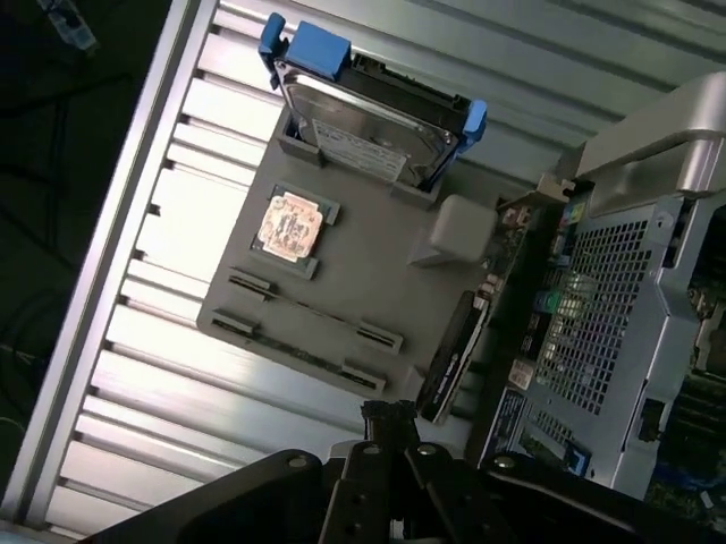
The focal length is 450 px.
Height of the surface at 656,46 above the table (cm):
0.0
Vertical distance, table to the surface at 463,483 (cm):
28.2
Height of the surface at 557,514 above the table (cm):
28.4
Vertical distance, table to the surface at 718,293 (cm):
2.0
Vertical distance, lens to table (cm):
37.2
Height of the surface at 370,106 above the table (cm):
15.2
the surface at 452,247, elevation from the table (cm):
14.3
